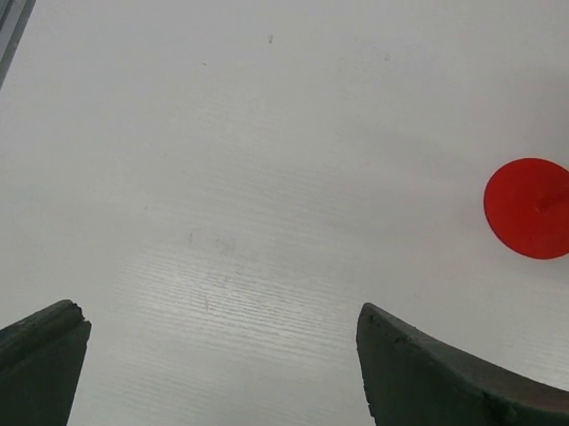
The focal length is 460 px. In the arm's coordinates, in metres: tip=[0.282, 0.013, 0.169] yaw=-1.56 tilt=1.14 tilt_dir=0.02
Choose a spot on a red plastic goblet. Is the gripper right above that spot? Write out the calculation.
Red plastic goblet: at (535, 195)
Where the gripper would land: (233, 342)
Error right in the picture ≈ 0.213 m
Error up in the picture ≈ 0.102 m
Picture right, in the arm's axes = (cos(yaw), sin(yaw)) = (cos(-1.56), sin(-1.56)) = (0.011, -1.000)
Picture up, in the arm's axes = (-sin(yaw), cos(yaw)) = (1.000, 0.011)
Move = error right × picture right + error up × picture up = 0.213 × (0.011, -1.000) + 0.102 × (1.000, 0.011) = (0.104, -0.212) m
New position = tip + move = (0.282, 0.013) + (0.104, -0.212) = (0.386, -0.199) m
Length of the move = √(0.104² + (-0.212)²) = 0.236 m
Lined up (within 0.02 m)? 0.236 ≥ 0.02, so no
